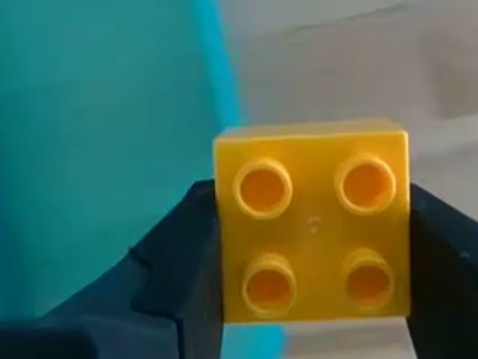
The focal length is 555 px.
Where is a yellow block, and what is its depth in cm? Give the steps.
Position in the image: (315, 221)
Edge pixels: (220, 226), (409, 219)
Size in the image = √((409 − 220)² + (226 − 219)²) = 189 px
True size ≈ 3.0 cm
Distance = focal length × true size / size in the image = 555 × 3.0 / 189 = 8.8 cm
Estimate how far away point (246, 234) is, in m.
0.087
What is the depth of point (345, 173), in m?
0.084
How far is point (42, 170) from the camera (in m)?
0.232
